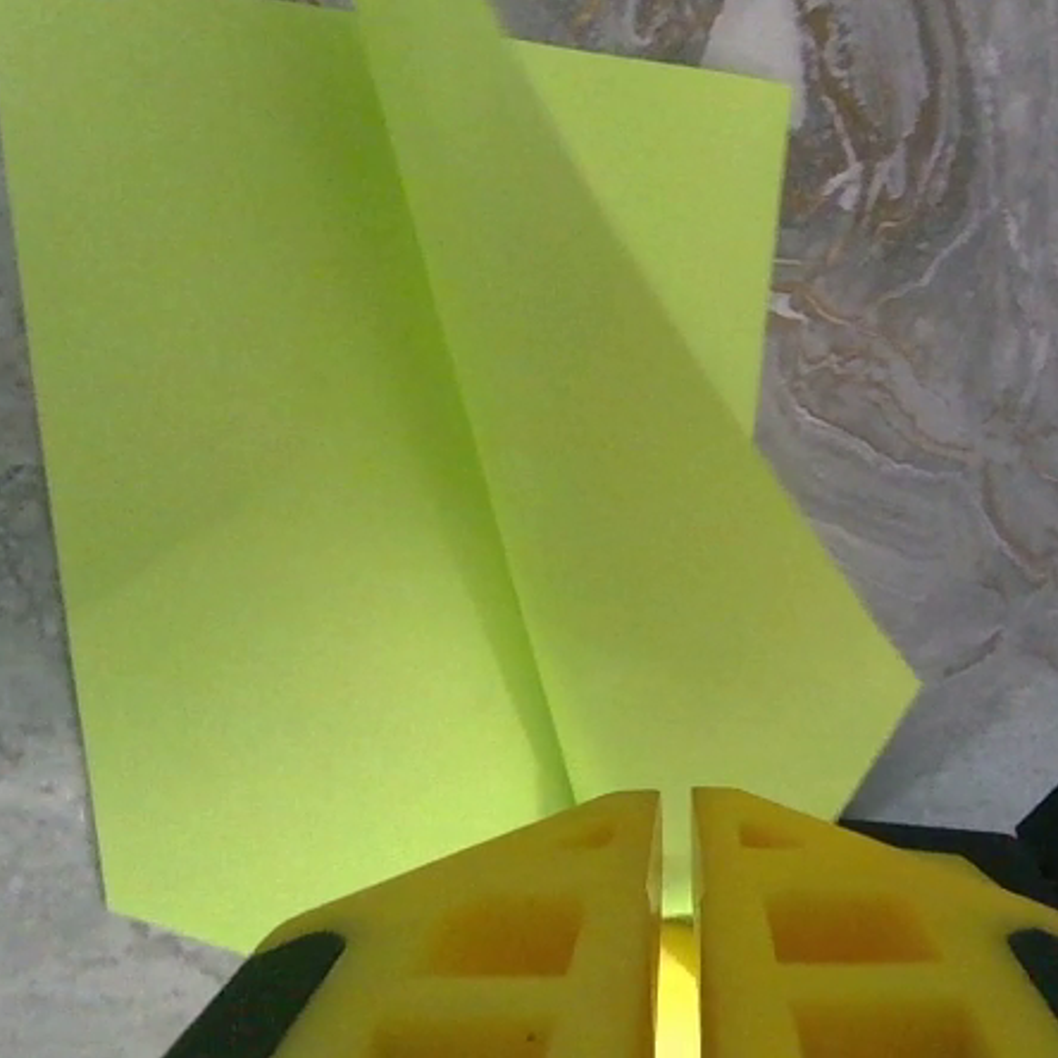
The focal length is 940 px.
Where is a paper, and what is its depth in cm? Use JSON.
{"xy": [439, 558], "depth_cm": 11.9}
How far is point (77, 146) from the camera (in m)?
0.08
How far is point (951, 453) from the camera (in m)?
0.19
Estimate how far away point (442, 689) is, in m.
0.12
